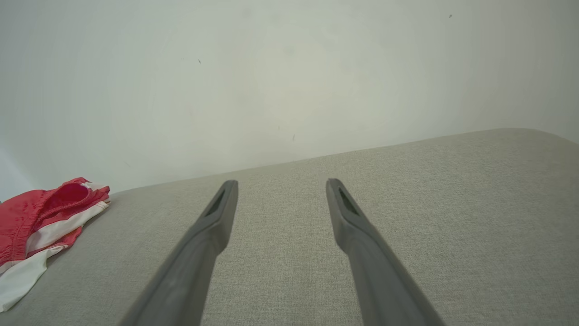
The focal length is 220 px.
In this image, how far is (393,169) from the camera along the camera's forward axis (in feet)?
1.13

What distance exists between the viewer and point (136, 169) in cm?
76.1

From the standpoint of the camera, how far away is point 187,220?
0.36m

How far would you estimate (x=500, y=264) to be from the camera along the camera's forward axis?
185 millimetres

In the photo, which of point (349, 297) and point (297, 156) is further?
point (297, 156)

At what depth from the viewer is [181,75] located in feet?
1.91

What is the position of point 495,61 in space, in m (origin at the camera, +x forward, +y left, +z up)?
(0.462, -0.447, 0.259)

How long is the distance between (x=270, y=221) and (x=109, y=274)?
9.15 inches

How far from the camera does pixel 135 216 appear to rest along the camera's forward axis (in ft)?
1.38

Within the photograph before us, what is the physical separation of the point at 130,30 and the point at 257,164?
47.0 cm

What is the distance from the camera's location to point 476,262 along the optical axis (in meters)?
0.19

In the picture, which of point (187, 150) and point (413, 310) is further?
point (187, 150)

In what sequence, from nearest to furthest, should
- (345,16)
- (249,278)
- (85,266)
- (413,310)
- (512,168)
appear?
1. (413,310)
2. (249,278)
3. (512,168)
4. (85,266)
5. (345,16)

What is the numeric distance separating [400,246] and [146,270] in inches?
12.11

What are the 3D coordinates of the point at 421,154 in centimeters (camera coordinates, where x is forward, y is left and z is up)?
(36.9, -22.0, 4.4)

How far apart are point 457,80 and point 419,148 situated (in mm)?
249

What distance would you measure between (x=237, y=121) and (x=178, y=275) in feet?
1.96

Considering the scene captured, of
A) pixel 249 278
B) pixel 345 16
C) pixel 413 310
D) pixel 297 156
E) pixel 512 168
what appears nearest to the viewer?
pixel 413 310

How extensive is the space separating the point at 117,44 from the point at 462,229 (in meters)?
0.83

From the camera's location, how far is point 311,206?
31.1 cm

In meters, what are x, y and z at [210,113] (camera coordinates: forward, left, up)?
(0.619, 0.222, 0.187)

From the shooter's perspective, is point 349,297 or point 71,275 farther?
point 71,275

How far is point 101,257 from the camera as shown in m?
0.33
